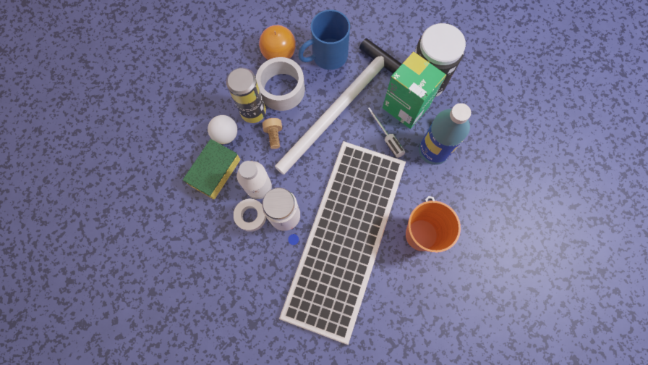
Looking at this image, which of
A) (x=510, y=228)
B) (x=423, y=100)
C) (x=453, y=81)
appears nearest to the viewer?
(x=423, y=100)

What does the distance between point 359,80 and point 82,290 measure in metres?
0.667

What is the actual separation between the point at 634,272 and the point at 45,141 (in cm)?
117.5

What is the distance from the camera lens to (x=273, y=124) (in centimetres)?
82.2

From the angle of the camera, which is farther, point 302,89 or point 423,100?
point 302,89

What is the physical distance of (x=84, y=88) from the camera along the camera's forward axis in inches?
35.02

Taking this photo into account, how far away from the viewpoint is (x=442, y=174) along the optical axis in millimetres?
832

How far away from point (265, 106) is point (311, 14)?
0.815ft

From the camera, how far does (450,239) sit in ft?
2.367

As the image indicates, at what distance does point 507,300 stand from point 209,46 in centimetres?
78.9

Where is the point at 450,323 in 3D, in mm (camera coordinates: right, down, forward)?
(227, 254, 757)

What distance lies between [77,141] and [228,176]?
0.326m

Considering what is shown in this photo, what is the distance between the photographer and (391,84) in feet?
2.516

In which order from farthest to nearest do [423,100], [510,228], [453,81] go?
1. [453,81]
2. [510,228]
3. [423,100]

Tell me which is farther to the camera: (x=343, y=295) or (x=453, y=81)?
(x=453, y=81)

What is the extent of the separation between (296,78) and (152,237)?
1.406 ft

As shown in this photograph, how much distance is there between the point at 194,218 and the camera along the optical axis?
2.667 ft

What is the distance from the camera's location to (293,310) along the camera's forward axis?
749 millimetres

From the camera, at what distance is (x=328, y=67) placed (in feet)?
2.911

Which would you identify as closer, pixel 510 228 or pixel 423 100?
pixel 423 100

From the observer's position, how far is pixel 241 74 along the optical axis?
74.5cm

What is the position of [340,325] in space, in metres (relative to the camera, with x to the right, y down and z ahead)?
(0.030, 0.253, 0.744)

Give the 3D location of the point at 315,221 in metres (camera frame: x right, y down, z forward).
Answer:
(-0.016, 0.075, 0.794)
